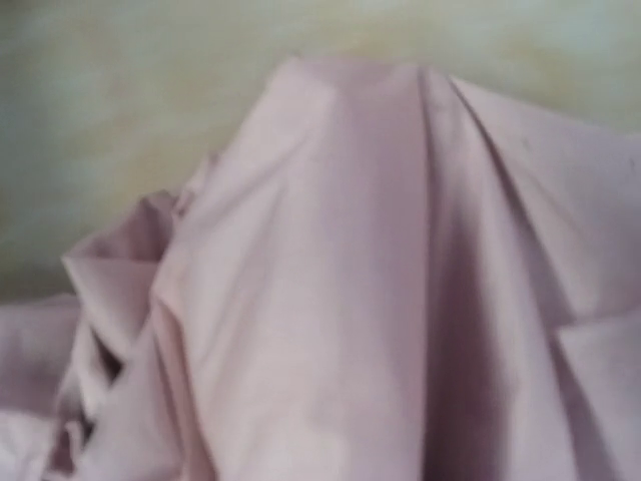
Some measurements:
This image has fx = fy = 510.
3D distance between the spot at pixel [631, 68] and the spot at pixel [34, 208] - 21.6 cm.
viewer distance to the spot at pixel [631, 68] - 16.3 cm.
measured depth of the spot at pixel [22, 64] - 17.6 cm.
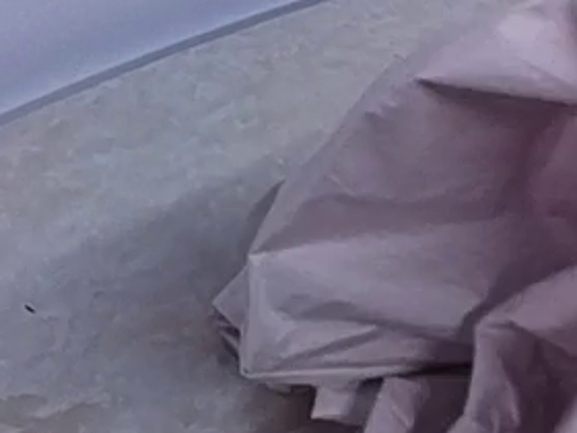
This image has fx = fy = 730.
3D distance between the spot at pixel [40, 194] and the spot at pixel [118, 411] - 15.3 cm.
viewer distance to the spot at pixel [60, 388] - 28.2 cm.
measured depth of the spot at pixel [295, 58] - 50.2 cm.
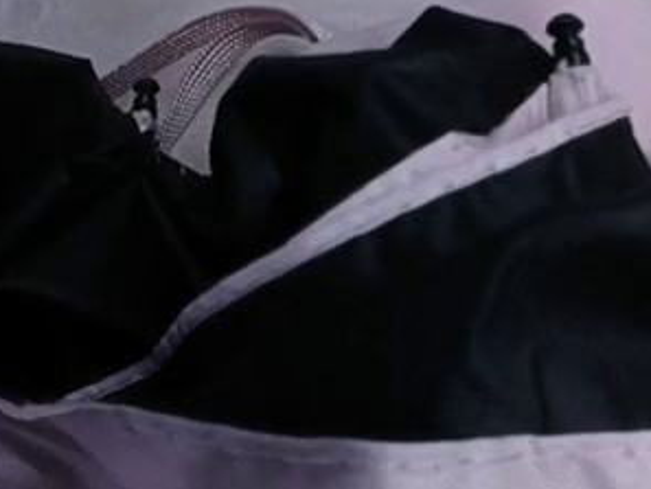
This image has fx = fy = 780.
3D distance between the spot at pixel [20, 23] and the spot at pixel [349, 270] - 11.8 cm.
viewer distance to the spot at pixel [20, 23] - 15.6 cm.
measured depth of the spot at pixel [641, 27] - 10.8 cm.
